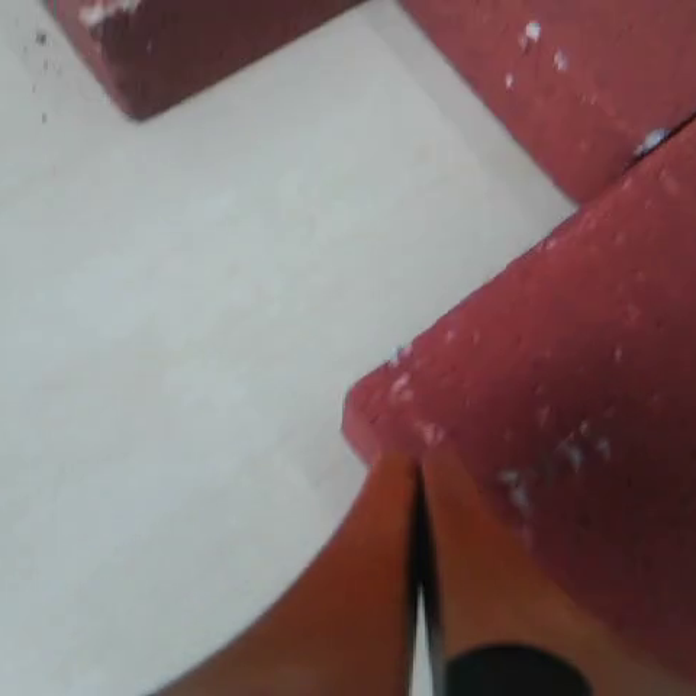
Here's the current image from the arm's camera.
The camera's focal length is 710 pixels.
what depth is the speckled brick at (653, 392) at
Use centimeters.
=> 17.5
What side-to-side motion aligns the claw with the speckled brick at (653, 392)? Use centimeters. Positive means right.
=> +5.8
